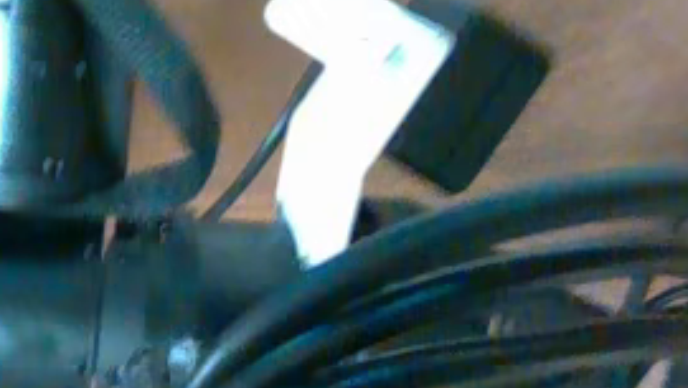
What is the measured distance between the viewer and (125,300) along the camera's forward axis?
19.3 cm

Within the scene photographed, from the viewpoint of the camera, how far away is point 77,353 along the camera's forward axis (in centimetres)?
18.9

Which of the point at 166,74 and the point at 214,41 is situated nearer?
the point at 166,74

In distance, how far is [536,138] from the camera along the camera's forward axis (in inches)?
13.58

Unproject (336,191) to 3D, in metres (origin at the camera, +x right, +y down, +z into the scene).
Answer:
(-0.003, -0.001, 0.212)

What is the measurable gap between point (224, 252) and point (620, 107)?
18.0 centimetres

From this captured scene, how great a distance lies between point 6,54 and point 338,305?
10.4 centimetres

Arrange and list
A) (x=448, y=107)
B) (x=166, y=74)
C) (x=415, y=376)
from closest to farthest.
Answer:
(x=415, y=376) < (x=166, y=74) < (x=448, y=107)

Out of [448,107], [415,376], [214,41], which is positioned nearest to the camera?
[415,376]

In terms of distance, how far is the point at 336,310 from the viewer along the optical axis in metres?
0.095

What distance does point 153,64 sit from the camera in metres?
0.179

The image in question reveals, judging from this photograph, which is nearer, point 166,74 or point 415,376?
point 415,376

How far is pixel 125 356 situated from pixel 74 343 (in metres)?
0.012

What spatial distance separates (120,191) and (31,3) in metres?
0.053

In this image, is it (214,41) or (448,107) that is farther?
(214,41)

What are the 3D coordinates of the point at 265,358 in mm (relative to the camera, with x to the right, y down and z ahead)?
(-9, 17, 91)

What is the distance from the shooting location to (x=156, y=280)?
0.197 metres

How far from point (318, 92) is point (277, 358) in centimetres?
14.0

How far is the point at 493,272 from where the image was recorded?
0.107 m

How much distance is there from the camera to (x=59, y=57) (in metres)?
0.167

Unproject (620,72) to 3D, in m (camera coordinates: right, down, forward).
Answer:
(0.102, -0.047, 0.326)

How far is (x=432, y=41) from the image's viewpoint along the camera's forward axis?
0.635ft

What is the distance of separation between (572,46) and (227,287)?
7.98 inches
